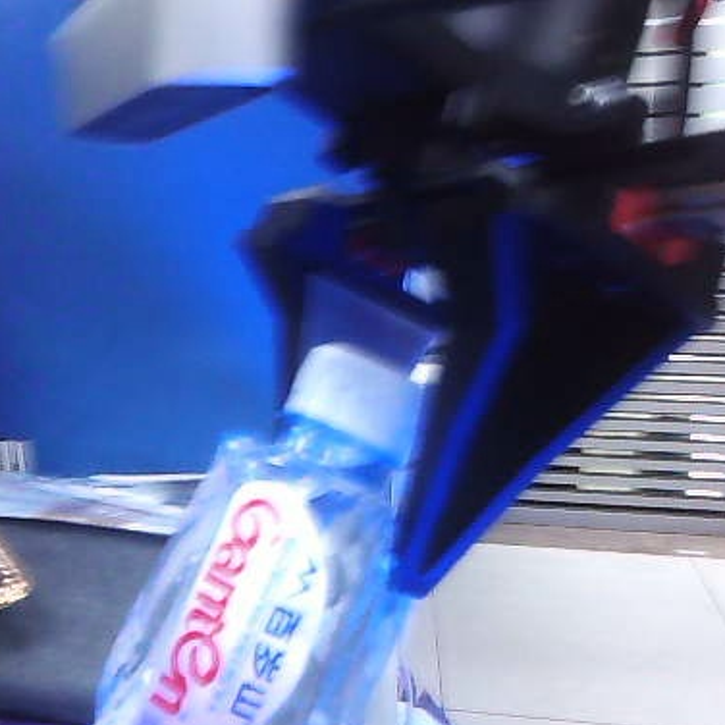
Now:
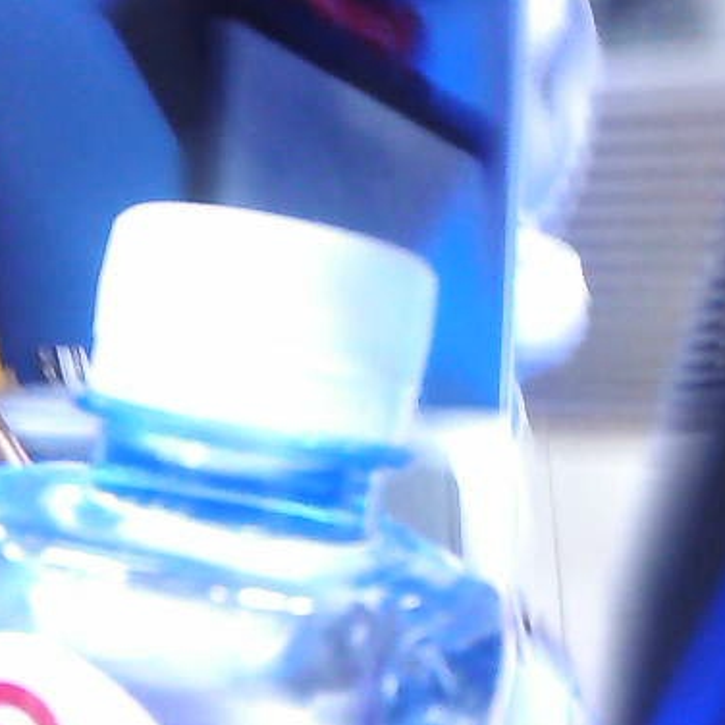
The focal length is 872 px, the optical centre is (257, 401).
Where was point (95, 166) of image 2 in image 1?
[50, 283]
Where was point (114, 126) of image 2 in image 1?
[70, 250]
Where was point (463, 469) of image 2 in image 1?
hidden
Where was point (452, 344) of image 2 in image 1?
hidden
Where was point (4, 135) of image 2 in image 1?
out of view
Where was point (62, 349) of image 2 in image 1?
out of view
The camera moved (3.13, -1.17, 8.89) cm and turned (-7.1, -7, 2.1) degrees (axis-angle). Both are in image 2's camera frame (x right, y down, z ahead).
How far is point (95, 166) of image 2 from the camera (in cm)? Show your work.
In image 1: (50, 283)
Lens distortion: small
With the camera's turn undone = (50, 283) rotated by (7.1, 7, -2.1) degrees = (150, 180)
Shift in x = 150 - 95 = 55 px
Pixels from centre = 150 - 257 = -107 px
Depth = (focal length * move right - pixels from centre * move ahead) / shift = (872 * 3.13 - (-107) * 8.89) / 55 = (2729.36 - (-951.23)) / 55 = 3680.59 / 55 = 66.9 cm
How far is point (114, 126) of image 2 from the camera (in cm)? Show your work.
In image 1: (70, 250)
Lens distortion: small
With the camera's turn undone = (70, 250) rotated by (7.1, 7, -2.1) degrees = (168, 145)
Shift in x = 168 - 114 = 54 px
Pixels from centre = 168 - 257 = -89 px
Depth = (focal length * move right - pixels from centre * move ahead) / shift = (872 * 3.13 - (-89) * 8.89) / 54 = (2729.36 - (-791.21)) / 54 = 3520.57 / 54 = 65.2 cm
